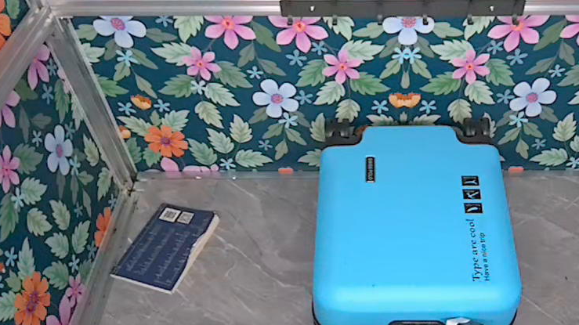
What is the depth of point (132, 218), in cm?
117.4
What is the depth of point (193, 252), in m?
1.084
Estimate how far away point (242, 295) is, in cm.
103.8
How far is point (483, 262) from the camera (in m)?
0.827
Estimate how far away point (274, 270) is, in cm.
107.4
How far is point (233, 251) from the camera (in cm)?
110.4
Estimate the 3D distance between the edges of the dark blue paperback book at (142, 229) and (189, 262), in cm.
13.0
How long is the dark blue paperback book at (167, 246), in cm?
18.6
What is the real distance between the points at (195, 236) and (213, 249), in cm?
4.2
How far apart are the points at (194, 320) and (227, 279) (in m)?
0.098
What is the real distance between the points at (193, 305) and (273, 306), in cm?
14.3
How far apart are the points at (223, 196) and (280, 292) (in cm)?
27.9
